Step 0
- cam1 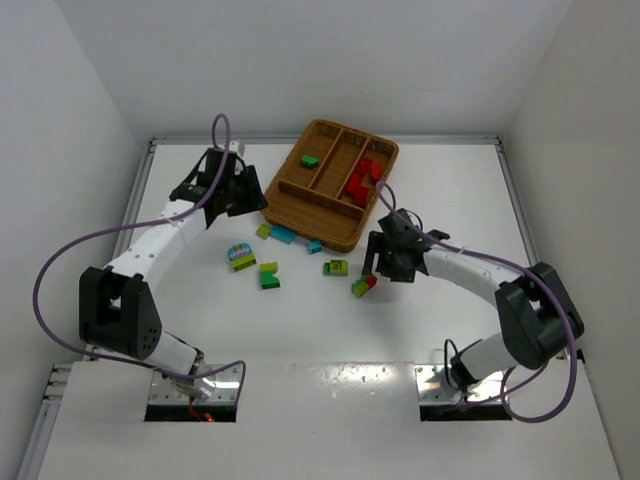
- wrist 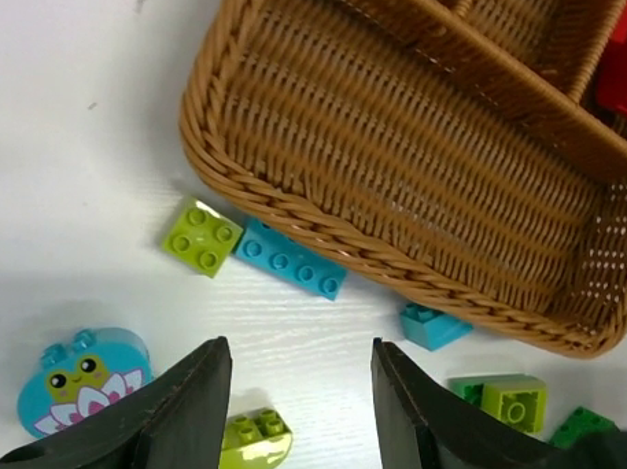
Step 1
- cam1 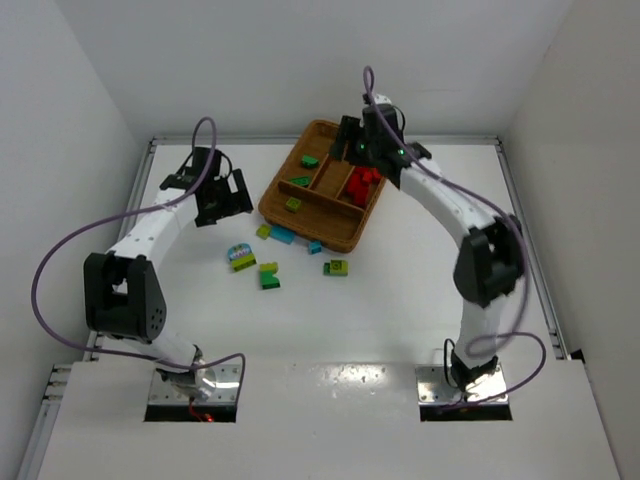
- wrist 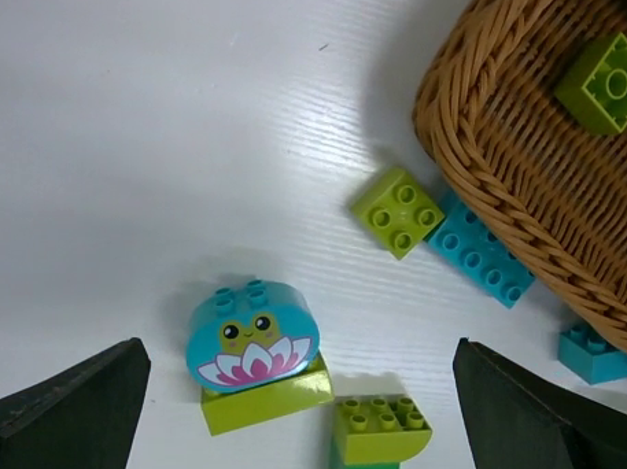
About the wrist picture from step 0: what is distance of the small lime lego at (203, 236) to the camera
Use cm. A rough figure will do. 28 centimeters
